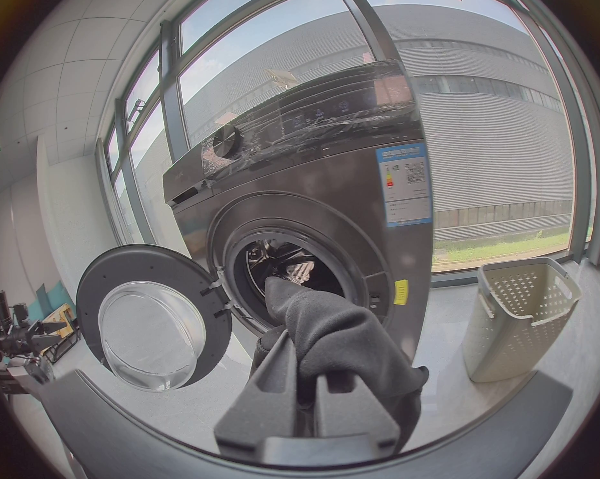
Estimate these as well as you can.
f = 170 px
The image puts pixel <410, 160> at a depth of 18.1 centimeters.
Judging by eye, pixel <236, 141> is 24.6 centimeters from the camera.
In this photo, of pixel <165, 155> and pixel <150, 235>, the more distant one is pixel <150, 235>.
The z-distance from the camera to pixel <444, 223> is 70.0 centimeters.
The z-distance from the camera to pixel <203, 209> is 34.8 centimeters.
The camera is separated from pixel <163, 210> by 157.1 centimeters.
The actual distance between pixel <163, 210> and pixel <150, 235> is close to 73.7 centimeters.
